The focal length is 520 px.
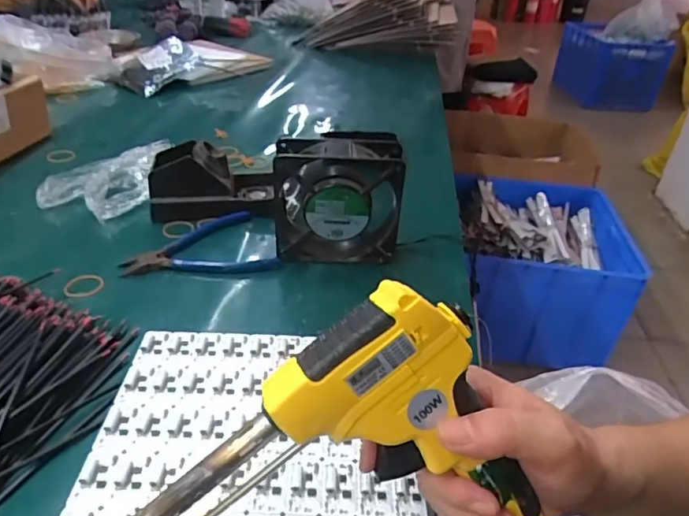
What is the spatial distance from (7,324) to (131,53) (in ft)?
2.959

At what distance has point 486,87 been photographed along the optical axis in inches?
97.31

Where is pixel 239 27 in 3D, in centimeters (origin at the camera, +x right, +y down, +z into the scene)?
(-29.4, -64.5, 145.2)

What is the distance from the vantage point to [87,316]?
17.54 inches

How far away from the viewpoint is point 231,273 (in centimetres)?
51.2

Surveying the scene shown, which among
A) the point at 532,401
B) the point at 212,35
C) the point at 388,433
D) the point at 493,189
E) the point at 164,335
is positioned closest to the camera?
the point at 388,433

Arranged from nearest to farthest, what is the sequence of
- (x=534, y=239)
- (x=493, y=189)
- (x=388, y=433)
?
(x=388, y=433)
(x=534, y=239)
(x=493, y=189)

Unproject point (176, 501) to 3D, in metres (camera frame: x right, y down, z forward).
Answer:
(-0.070, 0.101, 0.215)

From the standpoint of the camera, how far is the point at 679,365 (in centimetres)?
166.3

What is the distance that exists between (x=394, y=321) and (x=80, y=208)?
1.804 ft

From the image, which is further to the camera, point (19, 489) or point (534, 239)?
point (534, 239)

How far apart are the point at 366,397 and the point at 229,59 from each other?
1.051 metres

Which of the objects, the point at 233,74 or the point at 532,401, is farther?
the point at 233,74

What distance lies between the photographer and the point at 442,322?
0.736ft

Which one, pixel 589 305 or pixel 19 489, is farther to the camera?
pixel 589 305

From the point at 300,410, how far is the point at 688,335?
200.9 cm

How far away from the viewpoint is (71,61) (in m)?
0.974

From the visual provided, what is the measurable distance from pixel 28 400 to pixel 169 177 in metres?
0.283

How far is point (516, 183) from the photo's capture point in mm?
1814

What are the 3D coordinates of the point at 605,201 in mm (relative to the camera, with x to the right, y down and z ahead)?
(862, -188, 1739)

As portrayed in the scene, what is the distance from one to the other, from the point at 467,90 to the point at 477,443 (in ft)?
8.238

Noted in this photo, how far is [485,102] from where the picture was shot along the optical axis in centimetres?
250.5

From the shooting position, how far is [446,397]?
232mm
